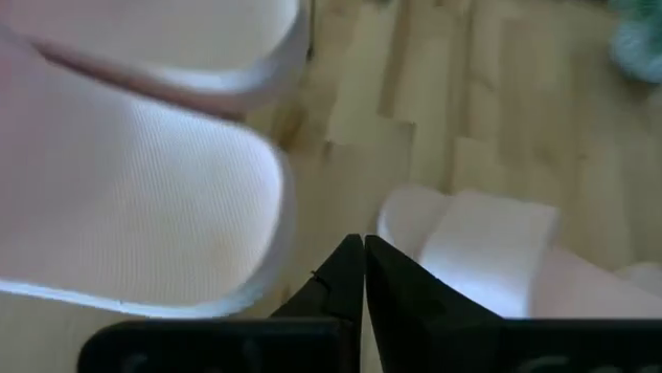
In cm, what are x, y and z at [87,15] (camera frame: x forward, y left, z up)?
(14.5, 10.4, 7.3)

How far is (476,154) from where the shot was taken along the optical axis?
325 millimetres

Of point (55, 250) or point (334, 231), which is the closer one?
point (55, 250)

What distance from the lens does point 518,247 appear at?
0.20 meters

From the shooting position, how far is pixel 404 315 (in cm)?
6.4

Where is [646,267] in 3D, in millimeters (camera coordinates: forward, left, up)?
(275, -261, -67)

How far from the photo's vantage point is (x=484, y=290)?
195 mm

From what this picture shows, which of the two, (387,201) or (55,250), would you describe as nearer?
(55,250)

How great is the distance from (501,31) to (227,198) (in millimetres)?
417

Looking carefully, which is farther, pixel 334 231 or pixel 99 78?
pixel 334 231

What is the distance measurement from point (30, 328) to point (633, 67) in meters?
0.64

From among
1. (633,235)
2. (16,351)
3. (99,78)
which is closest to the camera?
(99,78)

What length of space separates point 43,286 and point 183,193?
0.05 metres

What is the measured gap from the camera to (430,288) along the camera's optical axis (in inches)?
2.69

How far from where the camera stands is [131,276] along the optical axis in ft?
0.36

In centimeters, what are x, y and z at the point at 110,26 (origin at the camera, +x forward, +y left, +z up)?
(14.1, 9.2, 6.7)

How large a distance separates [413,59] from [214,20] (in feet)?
0.90

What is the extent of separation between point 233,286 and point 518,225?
0.18 metres

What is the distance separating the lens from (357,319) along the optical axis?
2.35 inches

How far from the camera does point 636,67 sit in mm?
392

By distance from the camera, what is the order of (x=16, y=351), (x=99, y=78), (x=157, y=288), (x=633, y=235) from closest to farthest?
(x=157, y=288), (x=99, y=78), (x=16, y=351), (x=633, y=235)

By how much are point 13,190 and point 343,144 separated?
0.23 meters

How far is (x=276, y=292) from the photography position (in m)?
0.26
